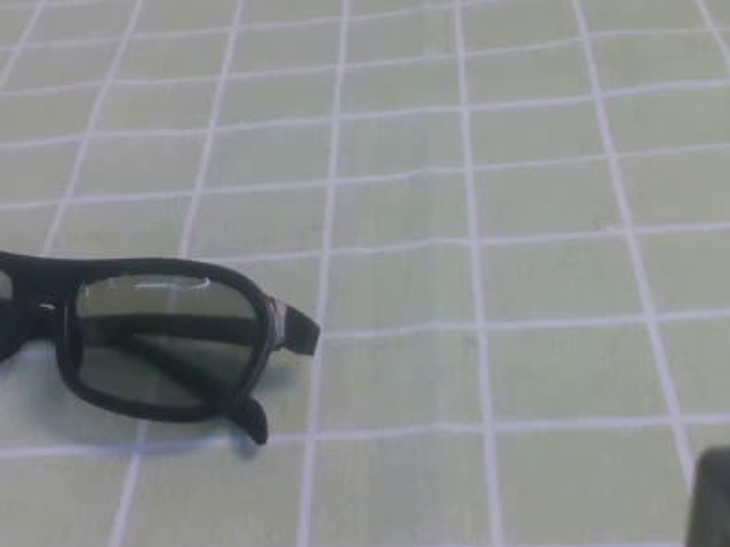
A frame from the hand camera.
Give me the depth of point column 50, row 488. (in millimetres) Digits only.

301

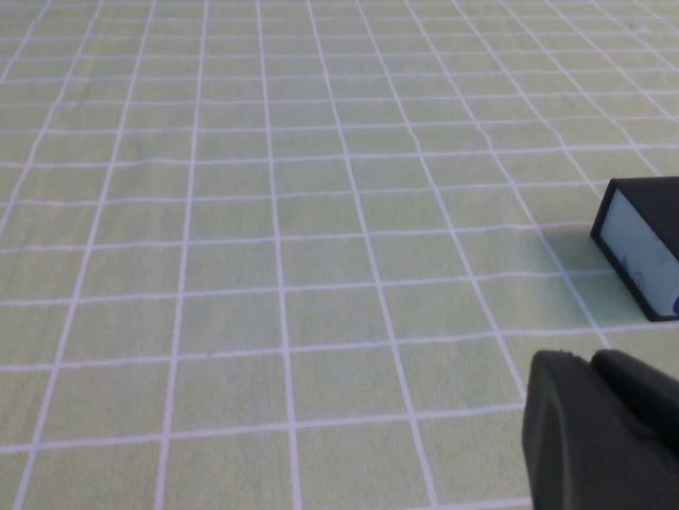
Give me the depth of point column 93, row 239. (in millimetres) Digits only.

340

